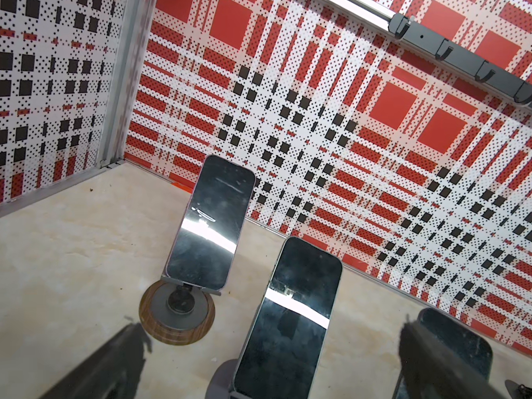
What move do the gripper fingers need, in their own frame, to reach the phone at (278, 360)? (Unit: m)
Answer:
0.009 m to the right, 0.161 m down and 0.095 m forward to get there.
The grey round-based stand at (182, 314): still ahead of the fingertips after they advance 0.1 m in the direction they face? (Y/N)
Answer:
Y
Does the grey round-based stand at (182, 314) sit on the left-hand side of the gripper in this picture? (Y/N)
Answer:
Y
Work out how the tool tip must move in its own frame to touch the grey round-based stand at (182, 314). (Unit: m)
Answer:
In the end effector's own frame, reaching the grey round-based stand at (182, 314) takes a move of 0.106 m to the left, 0.194 m down and 0.171 m forward.
